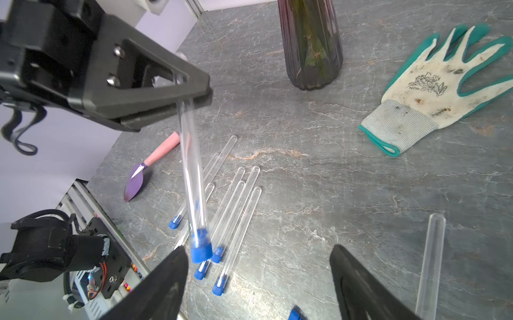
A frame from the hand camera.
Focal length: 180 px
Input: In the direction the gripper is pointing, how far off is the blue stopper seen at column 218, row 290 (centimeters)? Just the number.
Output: 9.3
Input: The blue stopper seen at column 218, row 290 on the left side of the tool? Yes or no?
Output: yes
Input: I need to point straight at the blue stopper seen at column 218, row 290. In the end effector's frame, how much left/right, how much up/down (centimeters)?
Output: left 6.1 / down 20.0
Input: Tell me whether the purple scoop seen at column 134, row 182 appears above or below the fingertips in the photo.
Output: above
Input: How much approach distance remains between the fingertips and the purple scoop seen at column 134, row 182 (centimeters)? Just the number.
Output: 29.1
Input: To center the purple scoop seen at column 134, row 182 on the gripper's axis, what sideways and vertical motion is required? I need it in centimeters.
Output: left 29.7 / down 15.7
